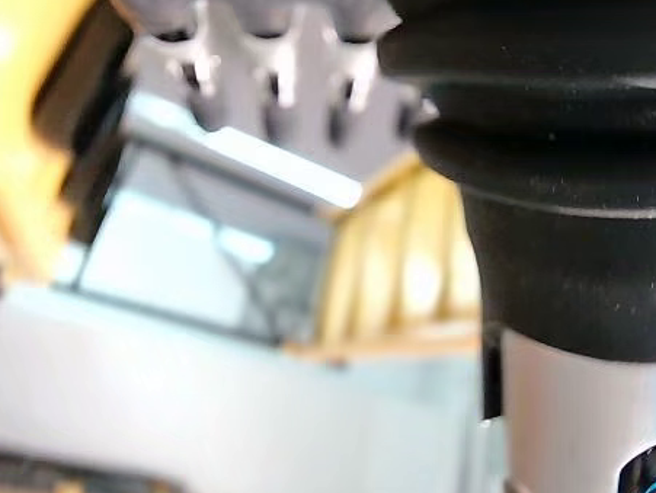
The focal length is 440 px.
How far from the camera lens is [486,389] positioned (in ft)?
0.284

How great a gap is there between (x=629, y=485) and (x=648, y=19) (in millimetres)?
68

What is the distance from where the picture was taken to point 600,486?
7.5 centimetres

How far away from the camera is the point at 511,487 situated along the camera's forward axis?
0.291 ft

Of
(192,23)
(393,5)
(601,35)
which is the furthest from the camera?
(192,23)

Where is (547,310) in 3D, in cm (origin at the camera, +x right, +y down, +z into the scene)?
(3.3, 1.0, 7.0)

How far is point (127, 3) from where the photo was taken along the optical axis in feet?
0.316

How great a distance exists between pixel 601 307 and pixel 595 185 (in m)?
0.021

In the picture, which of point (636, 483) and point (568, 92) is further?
point (636, 483)

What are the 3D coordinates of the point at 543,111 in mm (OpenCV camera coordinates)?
(26, -17, 56)

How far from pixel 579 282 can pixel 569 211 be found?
13 mm

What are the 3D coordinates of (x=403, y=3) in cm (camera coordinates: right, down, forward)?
(1.1, -3.6, 6.6)

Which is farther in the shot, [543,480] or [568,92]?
[543,480]

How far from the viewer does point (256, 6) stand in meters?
0.101

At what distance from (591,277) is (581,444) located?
2.9 centimetres

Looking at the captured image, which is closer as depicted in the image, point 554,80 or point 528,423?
point 554,80

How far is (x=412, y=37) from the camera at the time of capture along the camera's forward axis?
0.062 m

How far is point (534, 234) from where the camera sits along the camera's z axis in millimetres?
66

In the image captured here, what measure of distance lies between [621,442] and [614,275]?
0.027 metres

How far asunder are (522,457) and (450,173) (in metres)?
0.053

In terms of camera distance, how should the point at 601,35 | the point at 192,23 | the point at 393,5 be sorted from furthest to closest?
the point at 192,23 → the point at 393,5 → the point at 601,35

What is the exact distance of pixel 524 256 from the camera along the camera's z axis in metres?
0.069

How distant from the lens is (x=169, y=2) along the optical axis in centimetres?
9.7
